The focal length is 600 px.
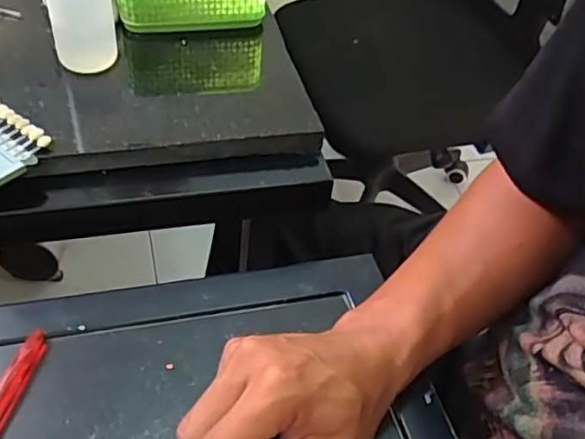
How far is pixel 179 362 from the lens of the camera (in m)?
0.392

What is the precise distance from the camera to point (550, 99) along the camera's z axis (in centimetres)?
41.5

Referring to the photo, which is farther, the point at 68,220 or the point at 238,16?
the point at 238,16

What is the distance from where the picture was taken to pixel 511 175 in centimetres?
45.4

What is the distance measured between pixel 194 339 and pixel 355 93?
97.4 centimetres

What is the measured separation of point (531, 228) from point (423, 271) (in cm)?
9.3

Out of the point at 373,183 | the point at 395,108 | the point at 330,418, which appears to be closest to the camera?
the point at 330,418

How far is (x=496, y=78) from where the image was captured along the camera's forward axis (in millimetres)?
1299

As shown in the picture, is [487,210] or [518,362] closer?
[518,362]

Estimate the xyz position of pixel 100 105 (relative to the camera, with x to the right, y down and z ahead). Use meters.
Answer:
(-0.150, -0.087, 0.466)

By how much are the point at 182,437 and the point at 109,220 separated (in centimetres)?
18.4

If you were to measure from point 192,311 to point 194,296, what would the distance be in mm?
13

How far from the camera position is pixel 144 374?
382 mm

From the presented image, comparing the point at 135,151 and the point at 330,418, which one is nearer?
the point at 330,418

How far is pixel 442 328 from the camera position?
38.7 cm

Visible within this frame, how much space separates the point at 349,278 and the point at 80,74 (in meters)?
0.271

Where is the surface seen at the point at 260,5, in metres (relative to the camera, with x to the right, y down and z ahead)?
(-0.031, -0.190, 0.558)

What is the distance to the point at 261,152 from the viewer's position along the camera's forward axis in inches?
18.42

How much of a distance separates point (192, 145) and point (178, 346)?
148 mm

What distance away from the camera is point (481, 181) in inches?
19.14

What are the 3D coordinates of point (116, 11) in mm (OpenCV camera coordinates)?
(-161, -186, 552)

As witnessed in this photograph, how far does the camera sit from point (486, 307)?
42.5 cm

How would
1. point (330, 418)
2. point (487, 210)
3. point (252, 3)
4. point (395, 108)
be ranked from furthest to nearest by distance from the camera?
1. point (395, 108)
2. point (252, 3)
3. point (487, 210)
4. point (330, 418)
